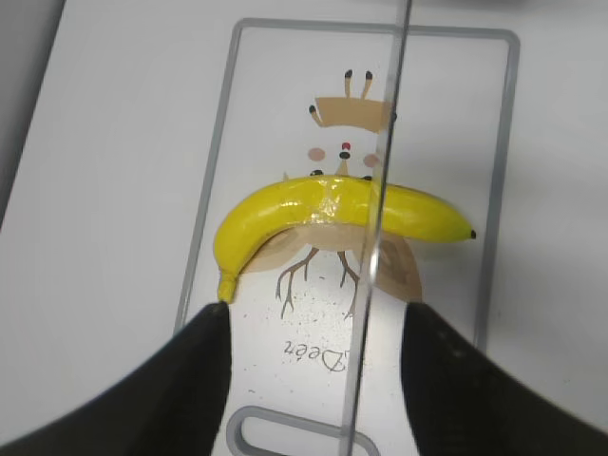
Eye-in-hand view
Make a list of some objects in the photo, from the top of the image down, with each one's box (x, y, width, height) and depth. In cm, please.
white cutting board: [190, 28, 317, 427]; 34.1 cm
yellow banana: [214, 175, 262, 128]; 32.2 cm

